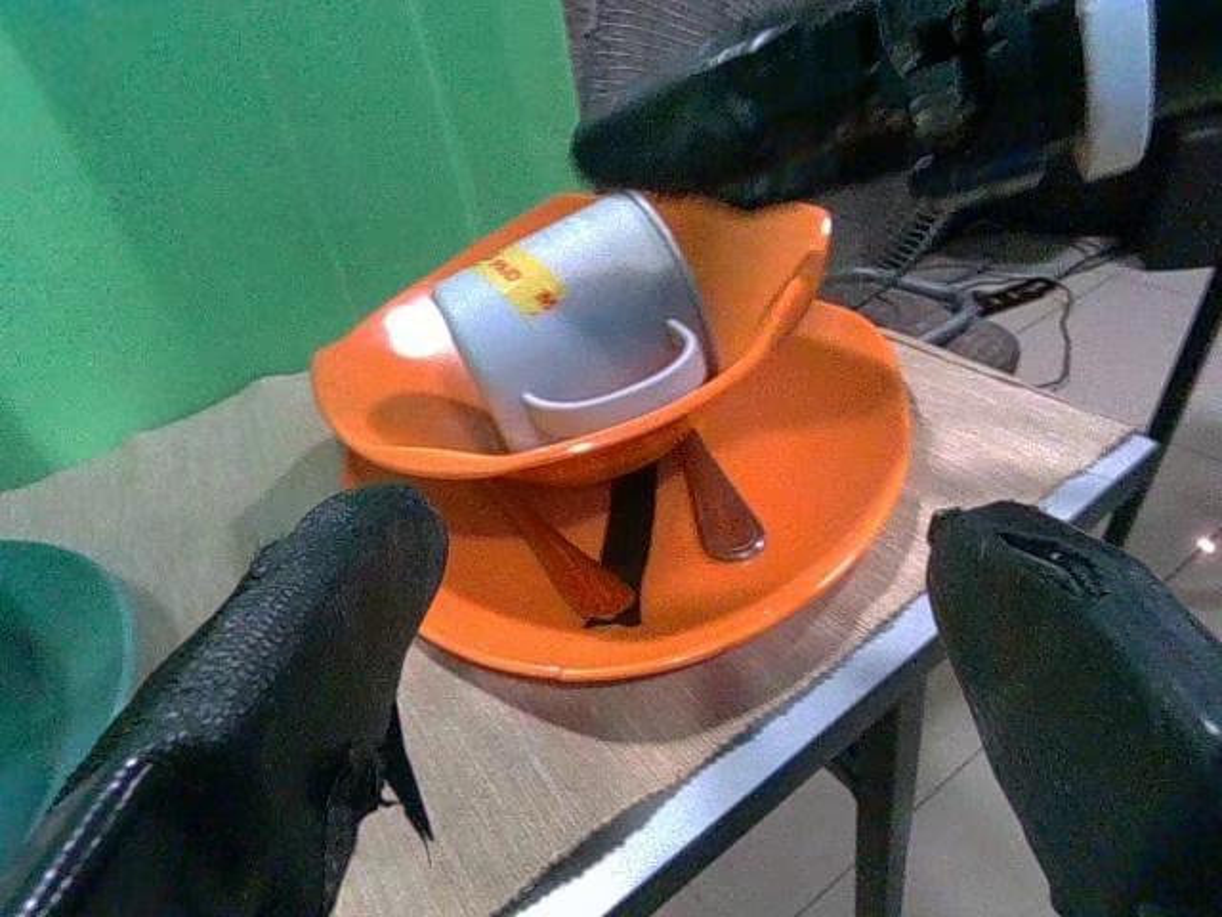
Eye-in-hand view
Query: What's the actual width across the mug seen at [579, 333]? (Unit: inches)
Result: 3 inches
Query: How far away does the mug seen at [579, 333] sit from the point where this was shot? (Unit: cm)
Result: 24 centimetres
